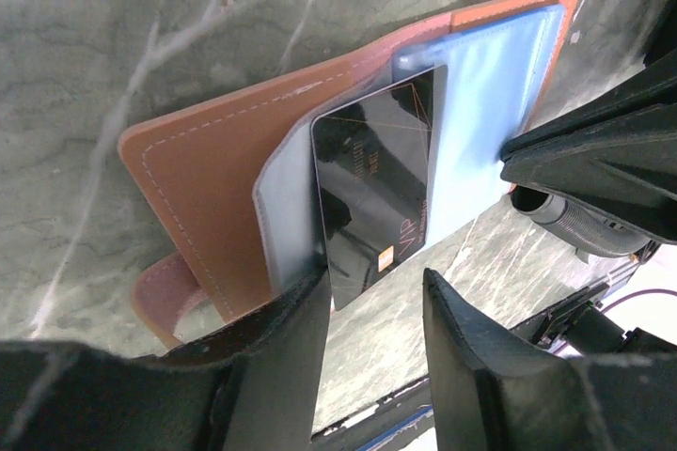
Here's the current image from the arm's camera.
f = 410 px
fingertip plane to the dark credit card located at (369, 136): 2 centimeters
